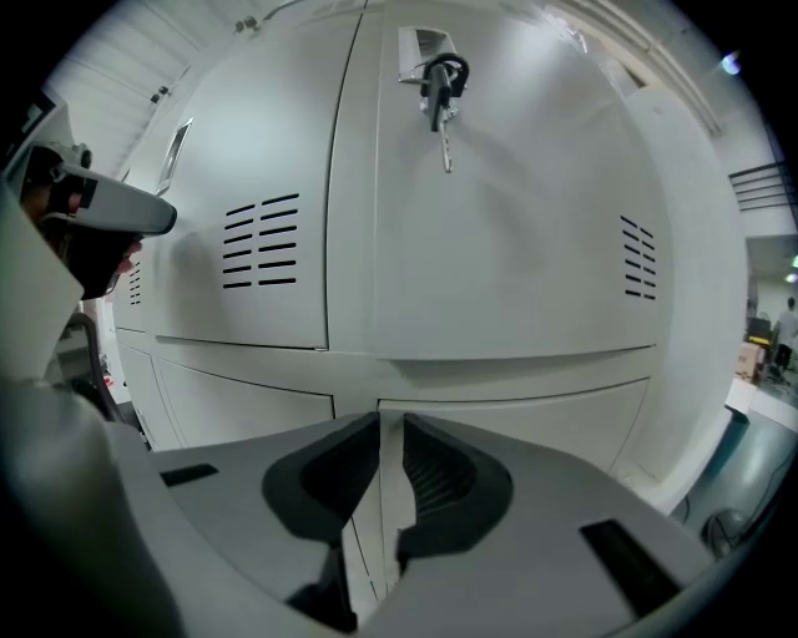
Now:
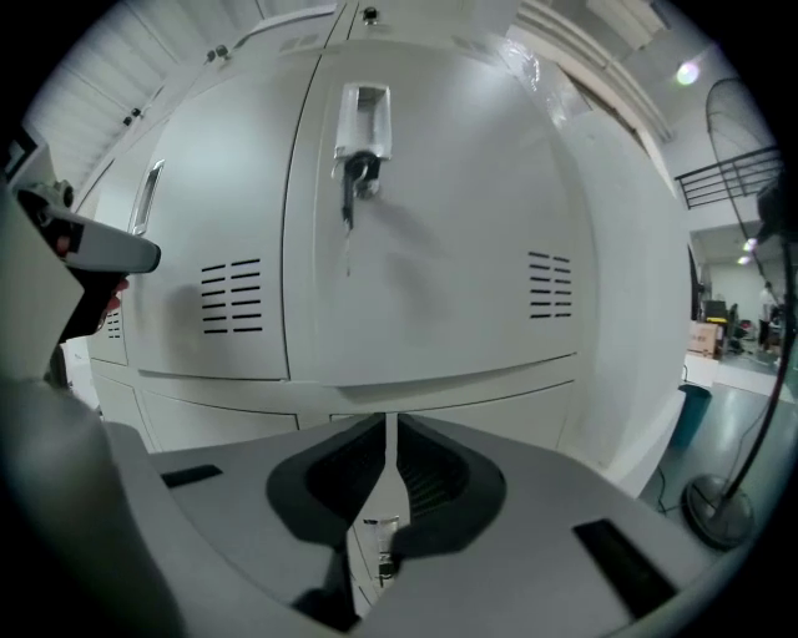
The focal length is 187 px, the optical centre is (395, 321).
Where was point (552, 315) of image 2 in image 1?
[642, 295]
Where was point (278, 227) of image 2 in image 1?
[325, 156]
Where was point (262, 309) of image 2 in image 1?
[297, 254]
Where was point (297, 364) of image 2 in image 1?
[338, 329]
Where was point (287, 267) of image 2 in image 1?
[335, 201]
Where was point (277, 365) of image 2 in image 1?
[313, 329]
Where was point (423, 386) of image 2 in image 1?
[503, 369]
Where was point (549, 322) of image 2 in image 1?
[639, 302]
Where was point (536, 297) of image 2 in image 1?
[630, 269]
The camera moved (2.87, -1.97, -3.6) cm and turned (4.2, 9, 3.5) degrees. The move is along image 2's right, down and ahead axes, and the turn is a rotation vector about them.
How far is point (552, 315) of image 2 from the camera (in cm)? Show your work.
Same point in image 1: (642, 295)
Lens distortion: too large to triangulate
Depth by eye: about 14.9 cm
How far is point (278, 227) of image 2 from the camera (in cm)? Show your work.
Same point in image 1: (325, 156)
Lens distortion: too large to triangulate
Depth by eye: about 12.9 cm
